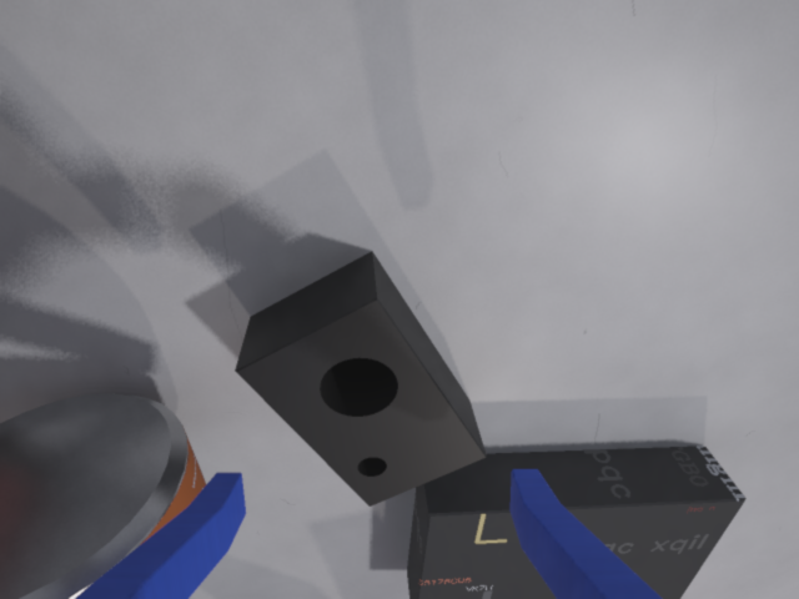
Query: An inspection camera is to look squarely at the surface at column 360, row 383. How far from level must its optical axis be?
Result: 0 degrees
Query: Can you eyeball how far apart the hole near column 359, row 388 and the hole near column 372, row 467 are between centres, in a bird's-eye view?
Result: 3.8 centimetres
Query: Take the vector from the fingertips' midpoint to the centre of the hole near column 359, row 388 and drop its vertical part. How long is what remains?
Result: 1.8 centimetres
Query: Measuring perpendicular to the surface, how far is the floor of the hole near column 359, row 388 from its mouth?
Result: 2.8 centimetres
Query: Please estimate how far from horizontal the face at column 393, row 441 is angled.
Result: 0 degrees
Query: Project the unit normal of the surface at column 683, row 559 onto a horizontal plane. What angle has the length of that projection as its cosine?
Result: 90 degrees
